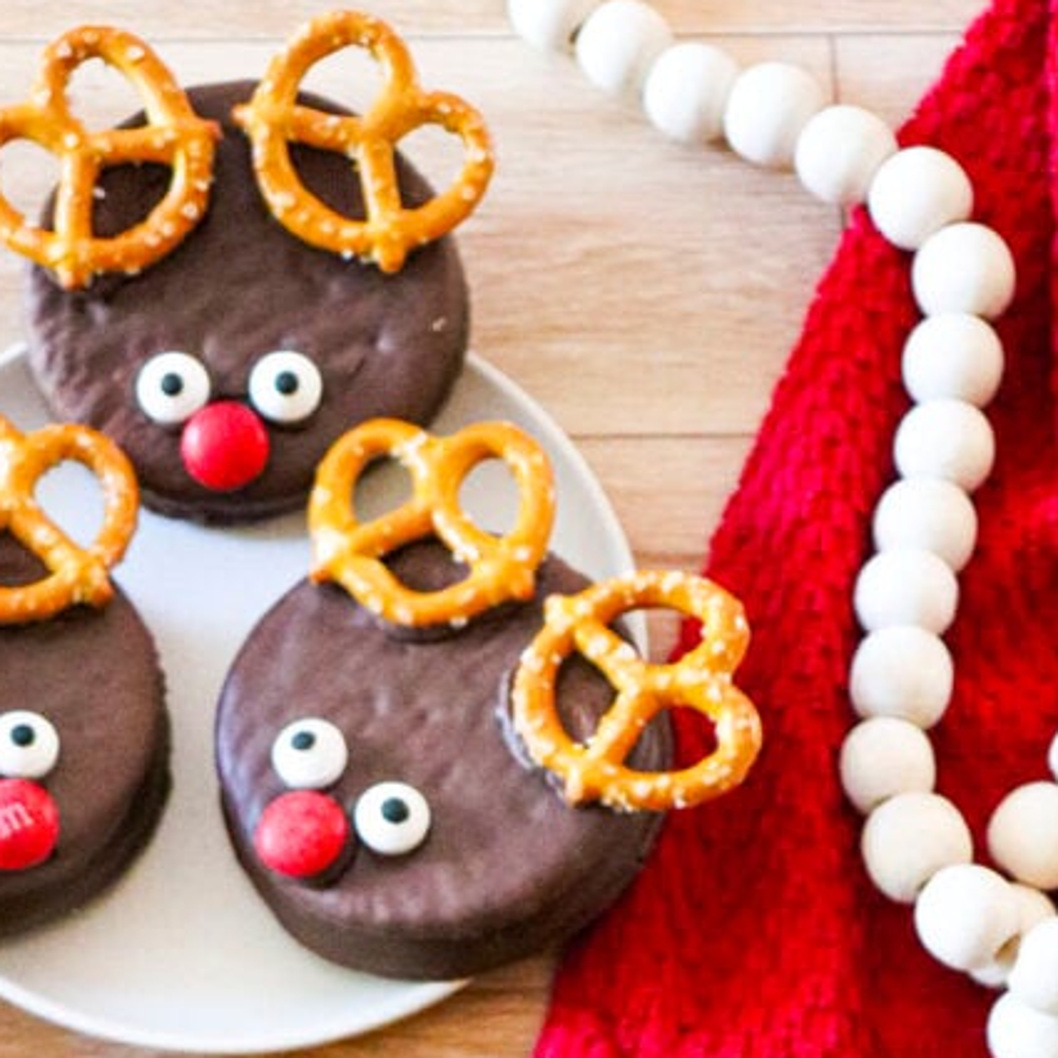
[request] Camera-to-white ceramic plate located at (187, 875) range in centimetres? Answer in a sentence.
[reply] The white ceramic plate located at (187, 875) lies at roughly 60.0 cm from the camera.
